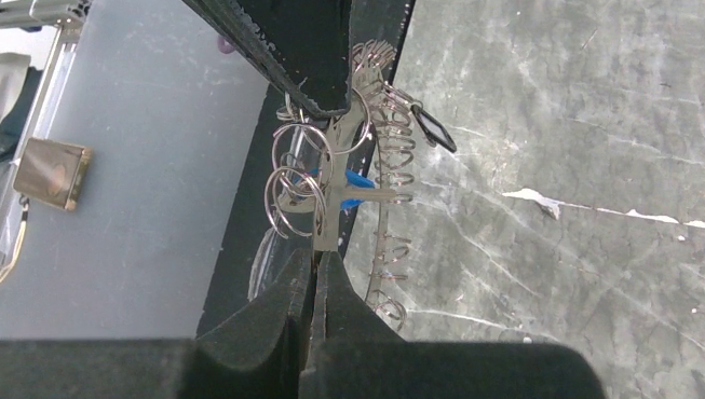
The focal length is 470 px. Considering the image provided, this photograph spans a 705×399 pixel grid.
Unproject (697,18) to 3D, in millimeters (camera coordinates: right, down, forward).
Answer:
(192, -101, 267)

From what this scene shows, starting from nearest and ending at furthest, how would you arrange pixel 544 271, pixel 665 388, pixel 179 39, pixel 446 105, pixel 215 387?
pixel 215 387 → pixel 665 388 → pixel 544 271 → pixel 446 105 → pixel 179 39

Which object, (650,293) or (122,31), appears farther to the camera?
(122,31)

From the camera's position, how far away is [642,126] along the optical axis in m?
0.27

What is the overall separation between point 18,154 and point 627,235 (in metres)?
0.72

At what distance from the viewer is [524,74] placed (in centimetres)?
30.8

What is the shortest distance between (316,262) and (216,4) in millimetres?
72

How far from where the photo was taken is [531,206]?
0.29 meters

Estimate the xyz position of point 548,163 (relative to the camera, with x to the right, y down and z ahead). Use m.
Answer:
(0.119, -0.022, 0.288)

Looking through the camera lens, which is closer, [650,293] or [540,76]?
[650,293]

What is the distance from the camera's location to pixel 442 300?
0.984 ft

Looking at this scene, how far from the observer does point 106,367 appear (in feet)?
0.10

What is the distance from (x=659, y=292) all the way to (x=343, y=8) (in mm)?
222

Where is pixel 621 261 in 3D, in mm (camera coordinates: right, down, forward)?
(145, 34, 257)

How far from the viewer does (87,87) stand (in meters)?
0.58

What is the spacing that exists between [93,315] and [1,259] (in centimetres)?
24.2

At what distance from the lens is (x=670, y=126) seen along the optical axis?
26.0 centimetres

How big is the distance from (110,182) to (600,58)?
18.85 inches

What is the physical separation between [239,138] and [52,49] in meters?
0.46

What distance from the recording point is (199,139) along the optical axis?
1.475ft

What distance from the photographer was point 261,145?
40.5cm

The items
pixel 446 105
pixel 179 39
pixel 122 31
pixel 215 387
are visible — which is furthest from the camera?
pixel 122 31
